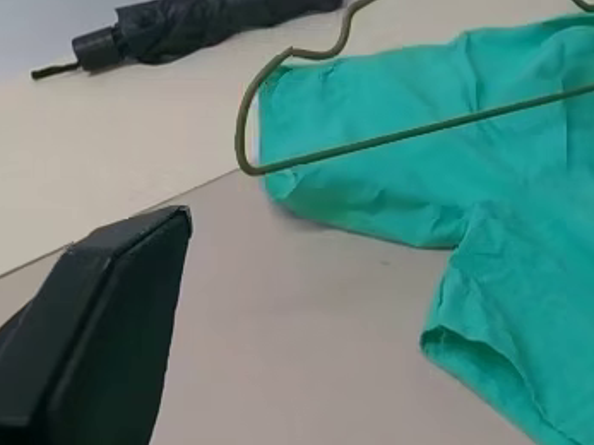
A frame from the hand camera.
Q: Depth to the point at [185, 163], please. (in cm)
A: 55.6 cm.
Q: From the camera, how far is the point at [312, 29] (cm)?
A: 70.6 cm.
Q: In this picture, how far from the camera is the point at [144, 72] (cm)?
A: 71.4 cm.
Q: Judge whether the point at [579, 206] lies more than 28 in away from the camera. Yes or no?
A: No.
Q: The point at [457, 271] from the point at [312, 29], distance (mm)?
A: 425 mm.
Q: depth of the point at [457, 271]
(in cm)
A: 35.6 cm.
